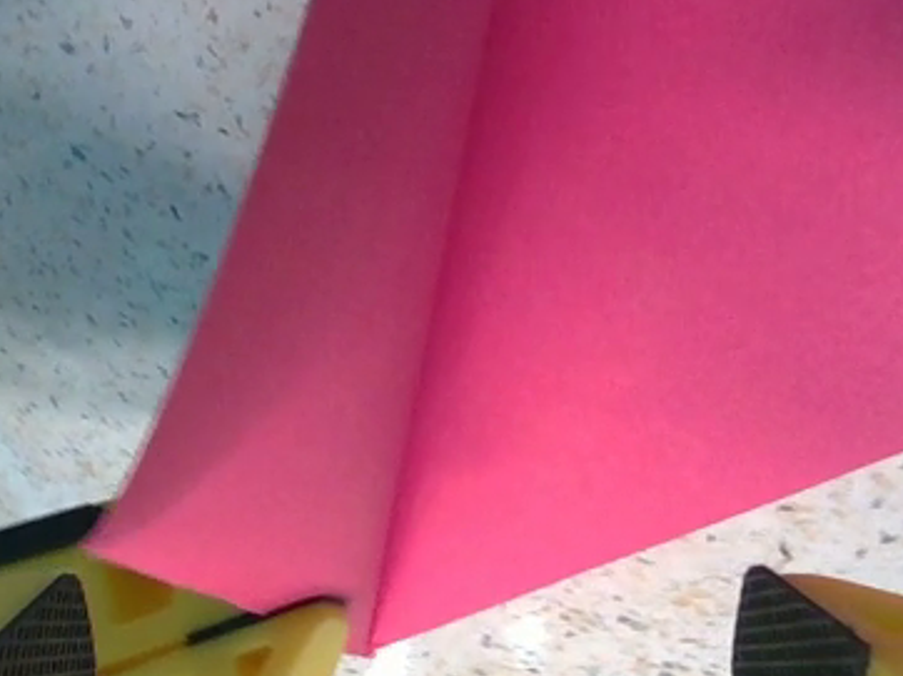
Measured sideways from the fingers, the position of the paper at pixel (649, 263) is 3.7 cm right.
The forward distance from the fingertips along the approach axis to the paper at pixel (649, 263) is 7.0 cm.
